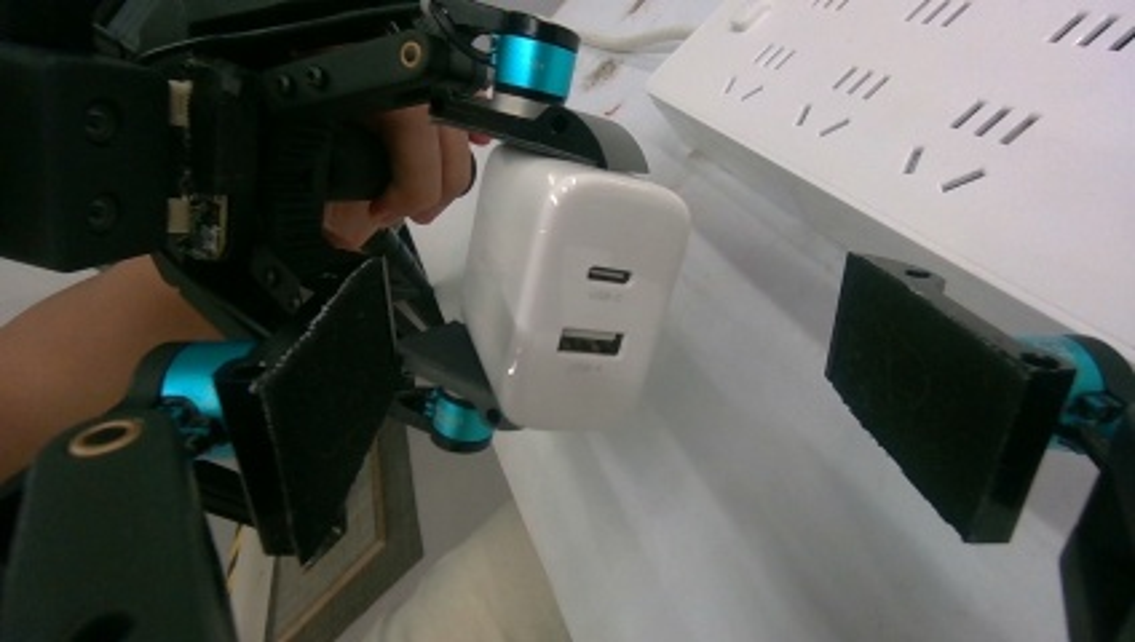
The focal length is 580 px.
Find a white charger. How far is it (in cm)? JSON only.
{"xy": [582, 228], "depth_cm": 9.4}
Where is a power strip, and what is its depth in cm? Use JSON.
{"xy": [919, 119], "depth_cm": 13.7}
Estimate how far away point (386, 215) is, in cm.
19.7
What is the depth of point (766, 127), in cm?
17.4
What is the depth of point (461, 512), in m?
1.400
